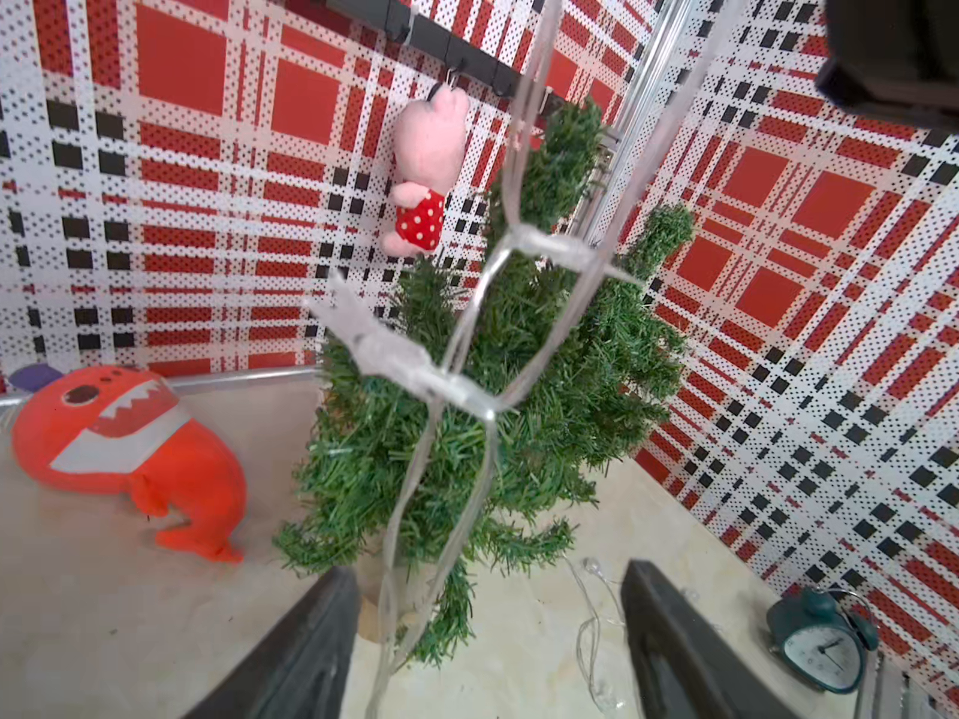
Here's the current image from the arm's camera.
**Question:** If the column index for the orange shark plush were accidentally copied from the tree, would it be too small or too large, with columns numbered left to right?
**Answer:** Too large

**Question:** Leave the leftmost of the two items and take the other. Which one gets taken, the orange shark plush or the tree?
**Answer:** The tree

